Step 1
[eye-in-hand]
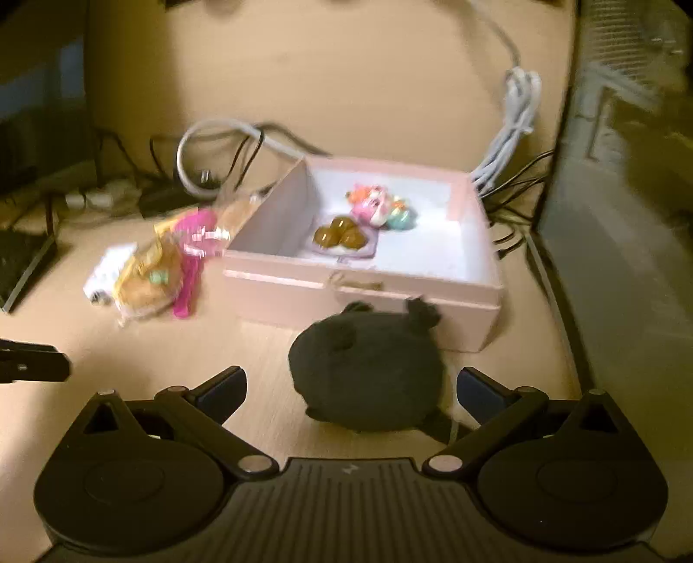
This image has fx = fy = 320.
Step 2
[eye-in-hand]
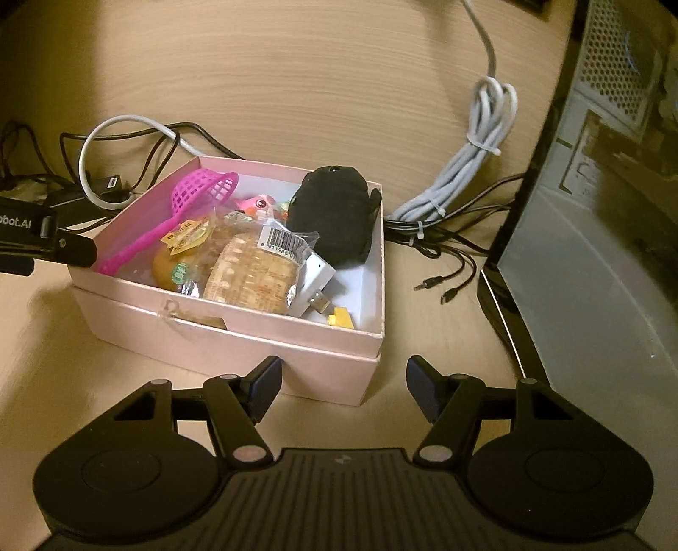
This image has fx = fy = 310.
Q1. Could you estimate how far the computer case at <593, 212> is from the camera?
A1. 0.233 m.

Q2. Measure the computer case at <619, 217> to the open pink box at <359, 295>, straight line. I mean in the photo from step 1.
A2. 0.197 m.

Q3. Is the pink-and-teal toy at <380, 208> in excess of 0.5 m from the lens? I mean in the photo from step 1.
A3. No.

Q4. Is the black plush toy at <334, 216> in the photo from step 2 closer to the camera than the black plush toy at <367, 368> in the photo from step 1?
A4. No.

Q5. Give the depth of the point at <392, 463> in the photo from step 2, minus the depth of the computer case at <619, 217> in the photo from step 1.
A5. -0.115 m.

